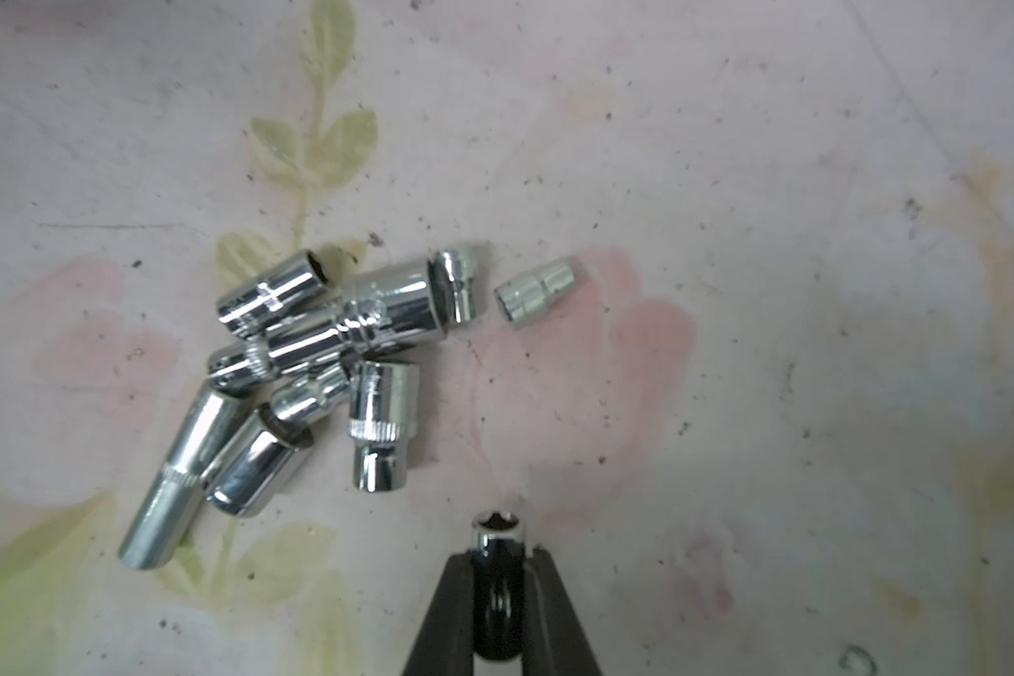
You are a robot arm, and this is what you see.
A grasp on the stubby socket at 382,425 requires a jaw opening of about 16mm.
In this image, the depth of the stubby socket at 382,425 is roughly 102mm.
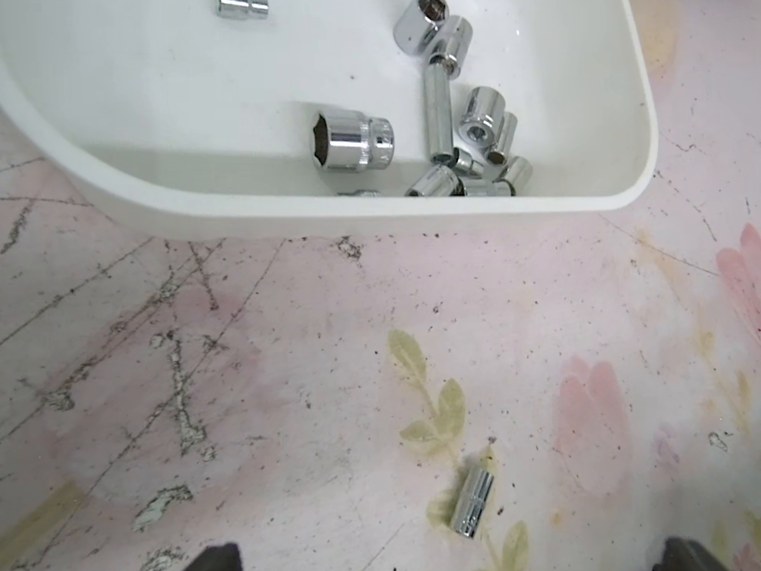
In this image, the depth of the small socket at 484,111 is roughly 257mm.
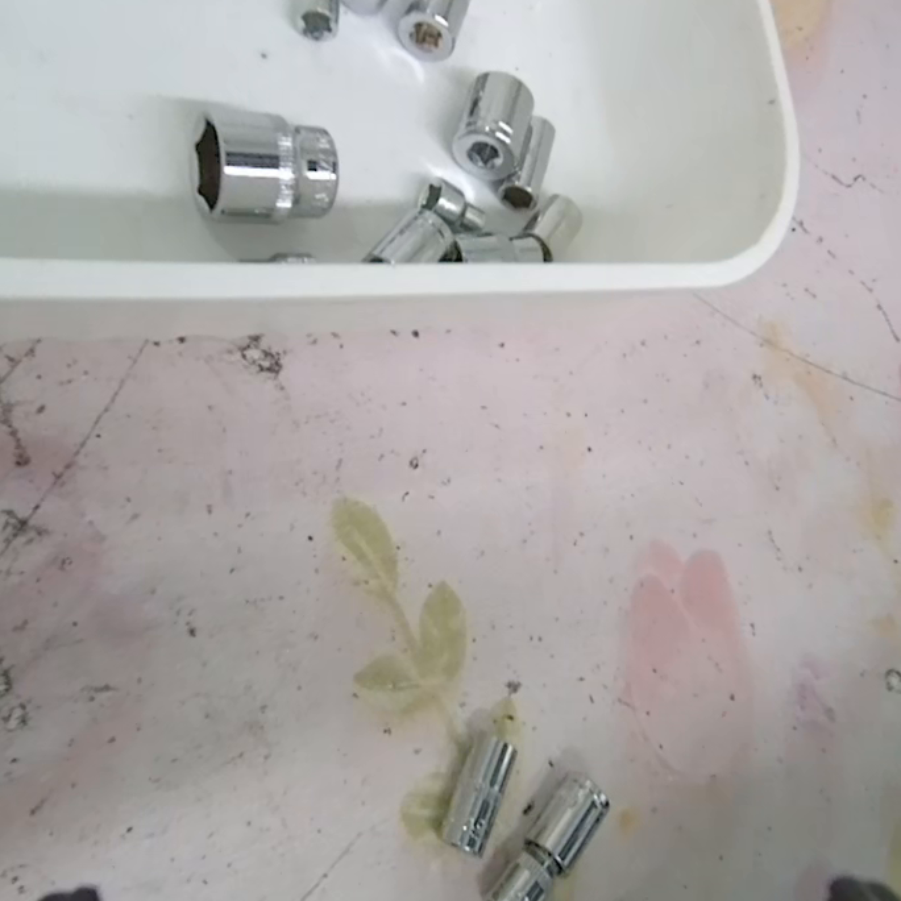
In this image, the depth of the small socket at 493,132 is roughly 249mm.
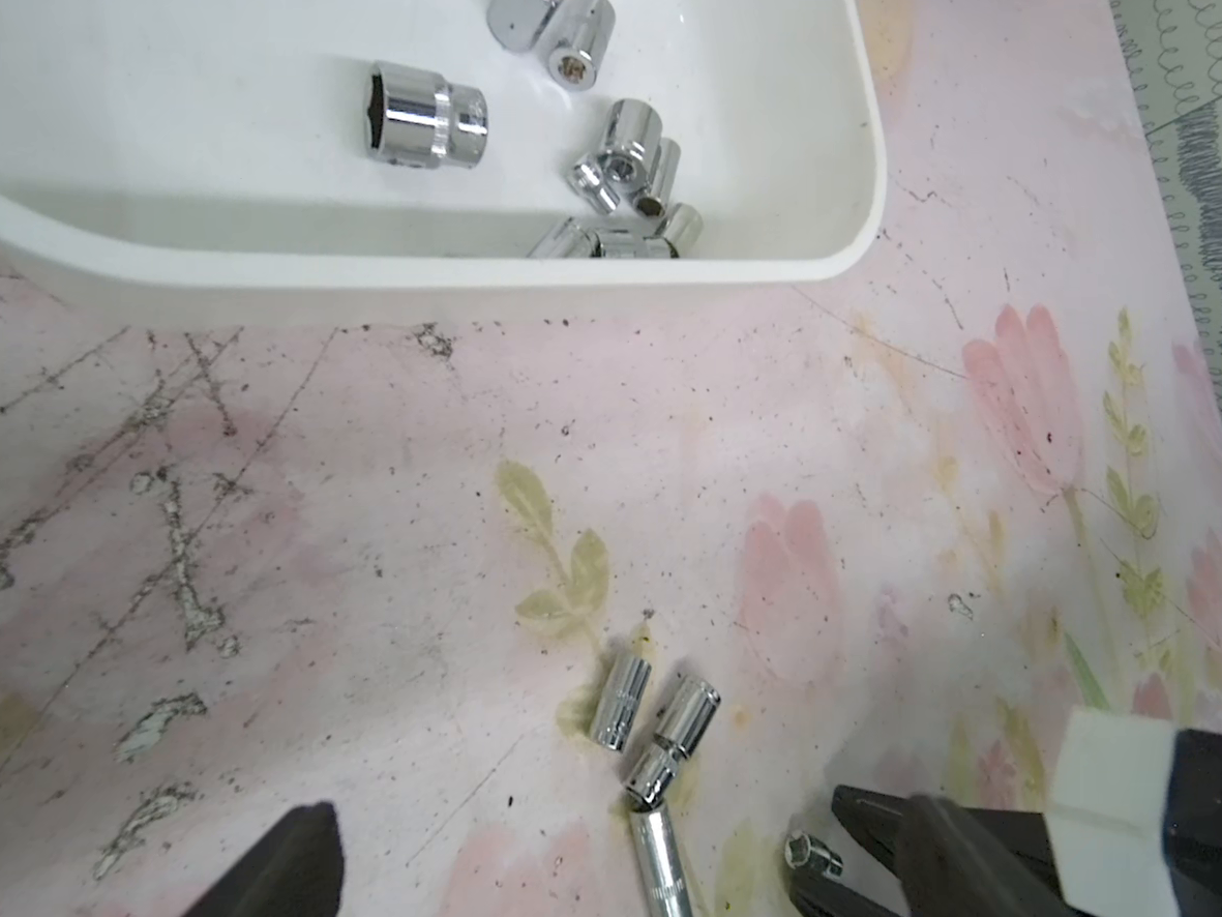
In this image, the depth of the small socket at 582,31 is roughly 236mm.
